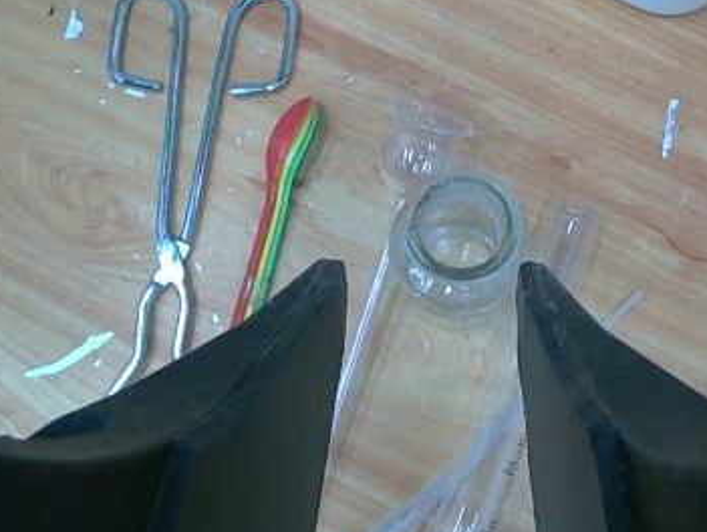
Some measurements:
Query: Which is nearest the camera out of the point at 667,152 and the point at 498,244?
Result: the point at 498,244
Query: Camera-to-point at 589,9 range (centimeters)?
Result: 31.5 cm
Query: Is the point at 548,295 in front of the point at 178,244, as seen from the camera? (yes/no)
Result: yes
